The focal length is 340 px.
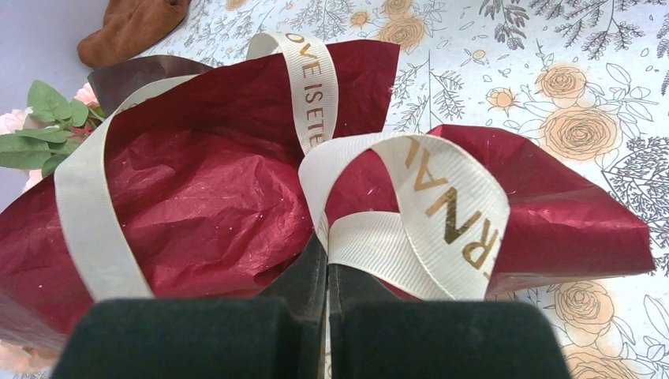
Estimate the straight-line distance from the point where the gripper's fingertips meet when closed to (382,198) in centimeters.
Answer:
2.8

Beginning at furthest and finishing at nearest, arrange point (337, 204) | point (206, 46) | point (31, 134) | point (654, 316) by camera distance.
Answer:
point (206, 46), point (31, 134), point (654, 316), point (337, 204)

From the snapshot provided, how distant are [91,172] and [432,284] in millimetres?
150

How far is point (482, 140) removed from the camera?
17.2 centimetres

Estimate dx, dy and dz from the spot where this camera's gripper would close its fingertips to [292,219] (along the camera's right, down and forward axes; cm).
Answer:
(-2.2, -0.4, 4.0)

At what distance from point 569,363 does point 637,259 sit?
0.349 feet

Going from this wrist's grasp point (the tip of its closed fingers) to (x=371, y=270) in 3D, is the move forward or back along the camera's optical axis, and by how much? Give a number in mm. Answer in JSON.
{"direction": "back", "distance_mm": 51}

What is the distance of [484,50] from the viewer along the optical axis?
26.7cm

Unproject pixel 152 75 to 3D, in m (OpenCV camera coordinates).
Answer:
(-0.112, -0.072, 0.206)

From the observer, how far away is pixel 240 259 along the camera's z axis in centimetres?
18.1

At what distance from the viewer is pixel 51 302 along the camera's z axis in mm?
165

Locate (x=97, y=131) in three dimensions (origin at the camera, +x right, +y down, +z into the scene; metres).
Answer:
(-0.115, -0.030, 0.162)

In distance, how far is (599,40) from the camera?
0.232 metres

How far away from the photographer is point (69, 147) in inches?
12.69

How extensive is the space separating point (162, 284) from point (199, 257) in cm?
2.3

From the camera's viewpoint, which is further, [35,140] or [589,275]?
[35,140]

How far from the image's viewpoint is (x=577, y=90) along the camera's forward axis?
22.5cm

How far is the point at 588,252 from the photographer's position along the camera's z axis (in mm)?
100

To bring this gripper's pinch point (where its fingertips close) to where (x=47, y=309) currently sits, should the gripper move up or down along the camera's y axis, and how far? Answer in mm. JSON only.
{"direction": "down", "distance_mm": 38}

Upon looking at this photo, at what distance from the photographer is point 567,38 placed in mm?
243

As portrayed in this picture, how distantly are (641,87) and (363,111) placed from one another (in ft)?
0.582

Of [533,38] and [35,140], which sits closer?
[533,38]

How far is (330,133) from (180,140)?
0.086m

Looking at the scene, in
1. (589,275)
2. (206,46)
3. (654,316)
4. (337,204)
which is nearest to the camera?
(589,275)

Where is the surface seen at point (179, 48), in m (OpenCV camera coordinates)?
(-0.216, -0.199, 0.463)

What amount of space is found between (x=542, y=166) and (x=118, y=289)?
193 millimetres

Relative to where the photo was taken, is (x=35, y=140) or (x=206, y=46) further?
(x=206, y=46)
